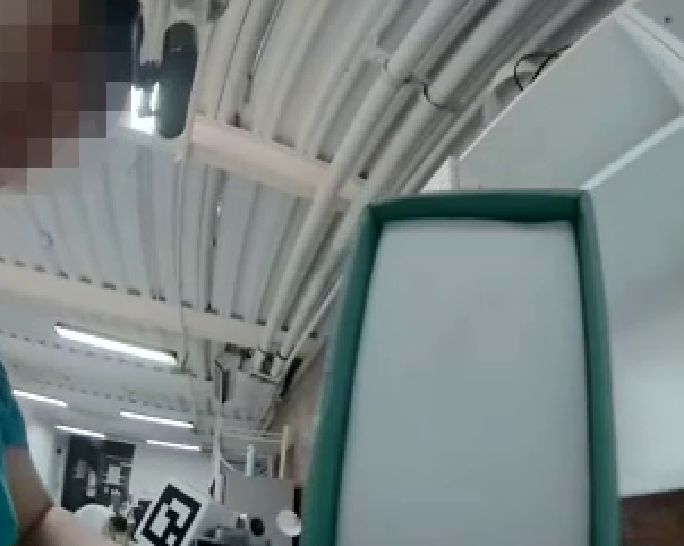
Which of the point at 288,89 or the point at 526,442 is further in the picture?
the point at 288,89

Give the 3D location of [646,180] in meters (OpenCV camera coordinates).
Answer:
(0.308, -0.128, 0.284)

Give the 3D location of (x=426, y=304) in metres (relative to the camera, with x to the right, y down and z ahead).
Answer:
(0.019, 0.007, 0.080)

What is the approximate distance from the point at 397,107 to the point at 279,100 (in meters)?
0.567

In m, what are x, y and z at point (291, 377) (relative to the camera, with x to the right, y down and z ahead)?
(-0.587, 1.084, 3.771)

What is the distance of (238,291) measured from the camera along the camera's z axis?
3094 millimetres

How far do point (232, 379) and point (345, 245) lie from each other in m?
2.699

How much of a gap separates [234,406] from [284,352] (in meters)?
2.210

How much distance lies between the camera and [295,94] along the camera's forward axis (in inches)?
68.17

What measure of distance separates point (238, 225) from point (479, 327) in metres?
2.527

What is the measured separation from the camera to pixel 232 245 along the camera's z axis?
2649mm

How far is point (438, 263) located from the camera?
84mm

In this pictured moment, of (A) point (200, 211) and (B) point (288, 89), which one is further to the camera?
(A) point (200, 211)

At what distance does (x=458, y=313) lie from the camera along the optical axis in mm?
76

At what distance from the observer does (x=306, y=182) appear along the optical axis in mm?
1881

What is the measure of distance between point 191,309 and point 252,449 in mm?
1432

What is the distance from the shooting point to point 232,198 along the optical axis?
7.530 ft

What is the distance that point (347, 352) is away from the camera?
78 mm

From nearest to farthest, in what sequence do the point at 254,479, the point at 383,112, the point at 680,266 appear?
the point at 680,266 < the point at 383,112 < the point at 254,479

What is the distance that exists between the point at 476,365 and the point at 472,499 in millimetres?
29

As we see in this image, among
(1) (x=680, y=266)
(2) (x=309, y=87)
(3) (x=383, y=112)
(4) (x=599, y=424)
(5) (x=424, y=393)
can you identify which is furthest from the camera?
(2) (x=309, y=87)

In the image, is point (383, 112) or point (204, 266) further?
point (204, 266)

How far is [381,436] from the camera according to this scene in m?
0.067
